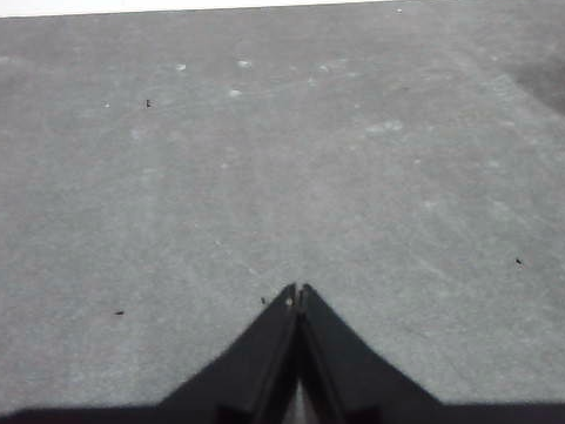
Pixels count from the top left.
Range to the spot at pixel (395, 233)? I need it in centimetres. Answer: Looks like 32.1 cm.
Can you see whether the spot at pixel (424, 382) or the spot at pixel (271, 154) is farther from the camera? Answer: Looks like the spot at pixel (271, 154).
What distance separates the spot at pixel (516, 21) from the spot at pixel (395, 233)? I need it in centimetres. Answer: Roughly 45.0 cm in a straight line.
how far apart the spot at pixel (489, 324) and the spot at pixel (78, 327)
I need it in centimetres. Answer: About 20.2 cm apart.
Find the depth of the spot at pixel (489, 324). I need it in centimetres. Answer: Somewhere near 26.4 cm.
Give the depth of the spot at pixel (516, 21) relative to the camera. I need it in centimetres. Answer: Somewhere near 63.2 cm.
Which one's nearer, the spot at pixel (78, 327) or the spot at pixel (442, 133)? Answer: Should be the spot at pixel (78, 327).
